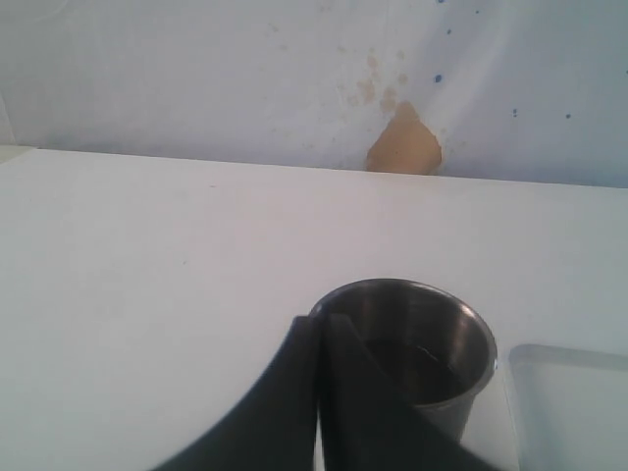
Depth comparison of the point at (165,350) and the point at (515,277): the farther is the point at (515,277).
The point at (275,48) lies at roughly 71.1 cm from the camera.
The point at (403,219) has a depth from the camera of 59.8 cm.
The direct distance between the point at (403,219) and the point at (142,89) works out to 45.9 cm.
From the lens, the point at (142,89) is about 76.1 cm away.
